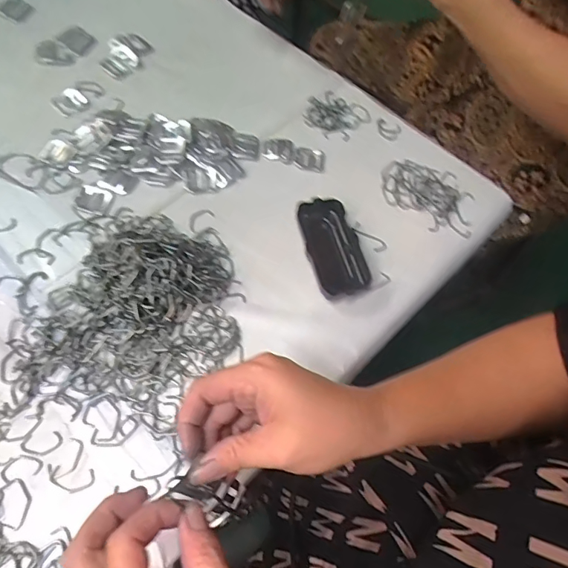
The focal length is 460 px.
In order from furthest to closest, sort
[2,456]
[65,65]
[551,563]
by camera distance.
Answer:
[65,65] > [2,456] > [551,563]

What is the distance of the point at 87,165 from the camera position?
0.507 m

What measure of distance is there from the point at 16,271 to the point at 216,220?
20.1 cm

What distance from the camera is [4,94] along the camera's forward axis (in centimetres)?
55.7

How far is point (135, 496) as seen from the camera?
0.847 ft

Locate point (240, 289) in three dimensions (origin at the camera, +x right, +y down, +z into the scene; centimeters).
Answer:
(-4.3, 0.6, 45.1)

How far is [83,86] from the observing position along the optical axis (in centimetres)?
56.6

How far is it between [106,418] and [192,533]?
17.6 centimetres

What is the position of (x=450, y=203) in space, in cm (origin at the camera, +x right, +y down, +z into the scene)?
(19.0, -9.2, 52.0)

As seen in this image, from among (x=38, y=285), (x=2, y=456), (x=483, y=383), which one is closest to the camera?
(x=483, y=383)

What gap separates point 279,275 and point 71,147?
0.273 m

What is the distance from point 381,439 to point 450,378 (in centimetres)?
6.9

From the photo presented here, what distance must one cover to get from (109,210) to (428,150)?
0.379 metres

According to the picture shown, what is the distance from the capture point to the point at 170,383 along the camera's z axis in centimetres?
40.2

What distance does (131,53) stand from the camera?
59.5cm

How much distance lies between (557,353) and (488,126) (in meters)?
0.432

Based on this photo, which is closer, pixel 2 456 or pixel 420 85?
pixel 2 456

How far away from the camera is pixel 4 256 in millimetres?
450

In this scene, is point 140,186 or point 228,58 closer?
point 140,186

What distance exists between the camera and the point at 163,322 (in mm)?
416

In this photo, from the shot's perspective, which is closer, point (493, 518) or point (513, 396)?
point (493, 518)

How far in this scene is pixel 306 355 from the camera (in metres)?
0.430

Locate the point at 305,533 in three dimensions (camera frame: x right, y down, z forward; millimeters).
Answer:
(21, 243, 443)
